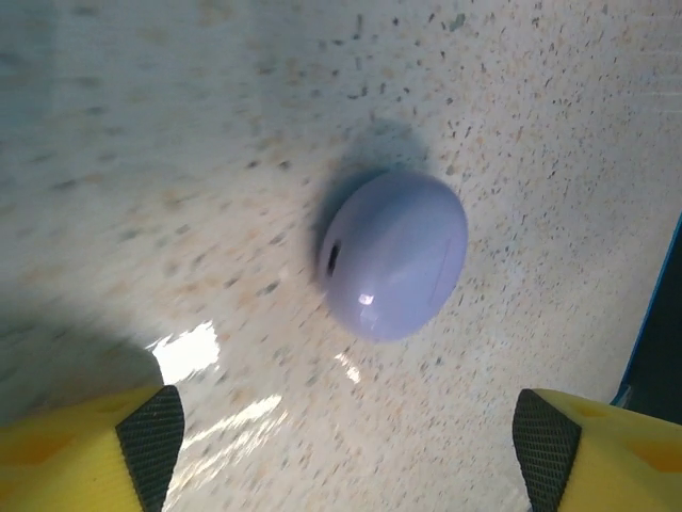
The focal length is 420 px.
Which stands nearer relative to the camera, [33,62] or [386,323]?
[33,62]

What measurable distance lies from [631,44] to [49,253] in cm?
25.5

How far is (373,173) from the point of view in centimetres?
11.7

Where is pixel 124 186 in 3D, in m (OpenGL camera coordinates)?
(-0.040, 0.013, -0.077)

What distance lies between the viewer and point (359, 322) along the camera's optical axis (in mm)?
108

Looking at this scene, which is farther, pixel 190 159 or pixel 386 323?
pixel 386 323

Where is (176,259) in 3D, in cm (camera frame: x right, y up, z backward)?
(-3.5, -0.1, -8.8)

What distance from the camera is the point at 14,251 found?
0.226 feet

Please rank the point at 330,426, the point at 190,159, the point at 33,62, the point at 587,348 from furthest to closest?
the point at 587,348 > the point at 330,426 > the point at 190,159 > the point at 33,62

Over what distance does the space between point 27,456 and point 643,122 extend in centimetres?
32.0

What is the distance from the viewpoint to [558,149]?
18.8 centimetres

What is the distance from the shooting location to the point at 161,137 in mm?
78

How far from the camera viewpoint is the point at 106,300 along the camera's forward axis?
0.266ft

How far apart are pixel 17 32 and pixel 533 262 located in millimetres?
214

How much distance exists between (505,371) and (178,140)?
220mm

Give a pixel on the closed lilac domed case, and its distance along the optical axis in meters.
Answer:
[391, 256], 0.103 meters

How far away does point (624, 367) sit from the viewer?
1.619 feet

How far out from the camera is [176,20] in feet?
0.240
